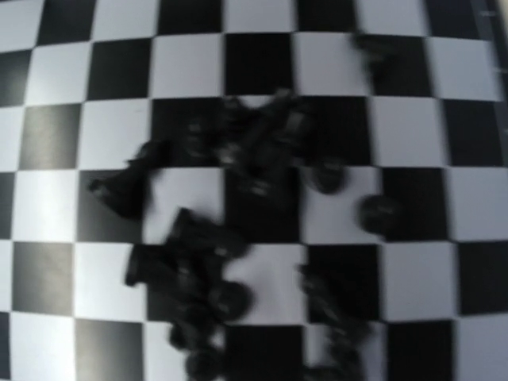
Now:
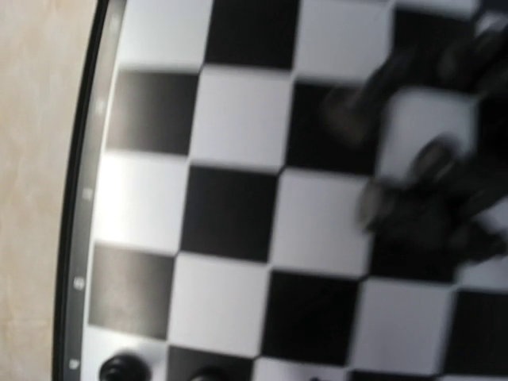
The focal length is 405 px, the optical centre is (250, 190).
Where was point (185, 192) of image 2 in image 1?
[11, 267]
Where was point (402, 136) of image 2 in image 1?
[161, 206]
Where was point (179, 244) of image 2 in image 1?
[11, 306]
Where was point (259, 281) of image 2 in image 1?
[67, 331]
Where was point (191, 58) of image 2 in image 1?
[9, 164]
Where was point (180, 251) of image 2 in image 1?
[12, 312]
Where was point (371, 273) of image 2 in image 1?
[148, 319]
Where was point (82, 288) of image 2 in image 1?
out of view
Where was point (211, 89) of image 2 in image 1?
[23, 187]
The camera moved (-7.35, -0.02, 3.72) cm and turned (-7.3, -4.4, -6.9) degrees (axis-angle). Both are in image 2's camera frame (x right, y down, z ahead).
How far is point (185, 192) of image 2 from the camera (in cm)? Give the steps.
In image 1: (11, 267)
Lens distortion: too large to triangulate
Depth ≈ 13.5 cm
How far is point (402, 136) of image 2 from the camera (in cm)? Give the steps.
In image 1: (161, 206)
Lens distortion: too large to triangulate
Depth ≈ 12.9 cm
